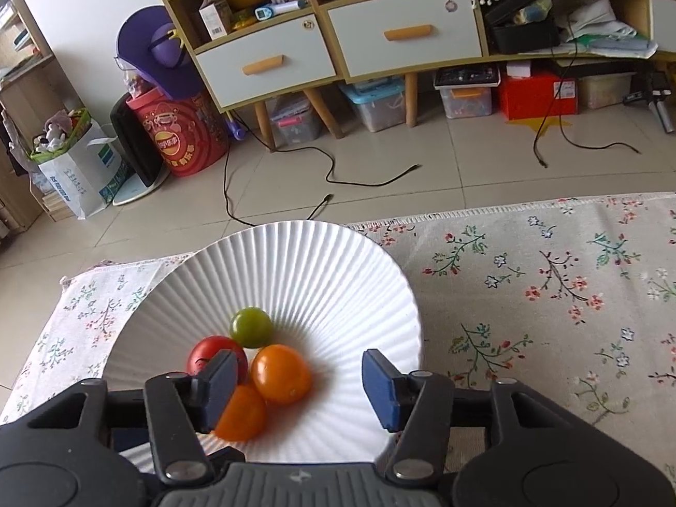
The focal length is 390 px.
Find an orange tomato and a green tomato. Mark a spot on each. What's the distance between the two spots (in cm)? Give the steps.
Orange tomato: pixel (280, 373), depth ≈ 19.9 cm
Green tomato: pixel (251, 326), depth ≈ 23.1 cm
Gap across the image ≈ 2.8 cm
Depth gap = 23.1 − 19.9 = 3.2 cm
Straight-line distance = √(gap across the image² + depth gap²) = √(2.8² + 3.2²) = 4.3 cm
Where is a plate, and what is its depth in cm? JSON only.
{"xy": [334, 295], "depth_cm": 23.2}
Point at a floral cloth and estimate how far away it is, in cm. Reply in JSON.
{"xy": [591, 300], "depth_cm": 18.6}
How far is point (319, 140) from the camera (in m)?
1.115
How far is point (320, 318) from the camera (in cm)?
23.1
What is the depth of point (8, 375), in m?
0.930
